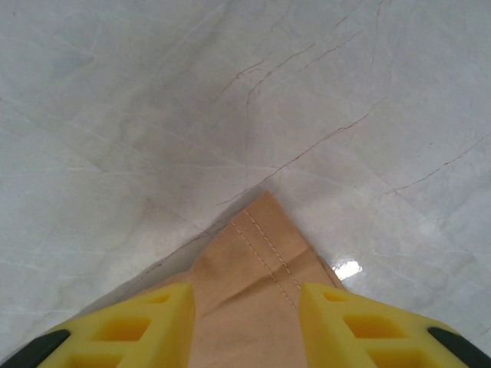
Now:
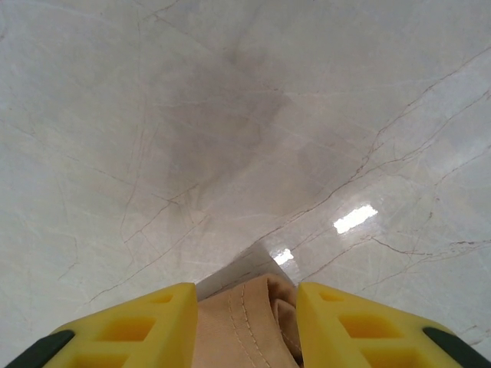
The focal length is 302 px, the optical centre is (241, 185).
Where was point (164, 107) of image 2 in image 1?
[381, 257]
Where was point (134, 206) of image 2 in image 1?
hidden
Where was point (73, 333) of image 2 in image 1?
on the gripper
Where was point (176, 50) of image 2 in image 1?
[403, 217]
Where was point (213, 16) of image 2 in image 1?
[436, 196]
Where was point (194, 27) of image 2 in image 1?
[420, 202]
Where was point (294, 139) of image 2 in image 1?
[471, 286]
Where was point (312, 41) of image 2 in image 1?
out of view
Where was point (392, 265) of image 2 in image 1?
out of view
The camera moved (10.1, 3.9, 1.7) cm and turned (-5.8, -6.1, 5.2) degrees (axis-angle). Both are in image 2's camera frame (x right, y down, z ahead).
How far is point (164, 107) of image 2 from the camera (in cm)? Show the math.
Same point in image 1: (381, 257)
Lens distortion: small
Without the rotation = (381, 257) rotated by (5.8, 6.1, -5.2) degrees = (424, 214)
Parallax in x = 424 - 164 = 260 px
Pixels from centre = 424 - 241 = 183 px
Depth = (focal length * move right - pixels from centre * move ahead) / parallax = (302 * 10.1 - 183 * 1.7) / 260 = (3050.2 - 311.1) / 260 = 2739.1 / 260 = 10.5 cm
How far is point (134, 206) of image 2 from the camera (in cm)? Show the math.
Same point in image 1: hidden, so can't triangulate
Depth ~ 11.5 cm
